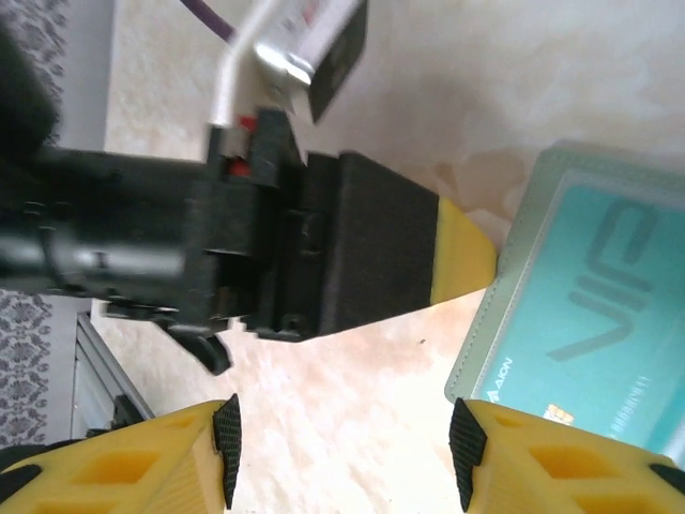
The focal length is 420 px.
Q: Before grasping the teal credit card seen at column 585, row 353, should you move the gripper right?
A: yes
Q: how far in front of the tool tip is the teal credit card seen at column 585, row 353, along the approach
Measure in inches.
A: The teal credit card seen at column 585, row 353: 1.6in.
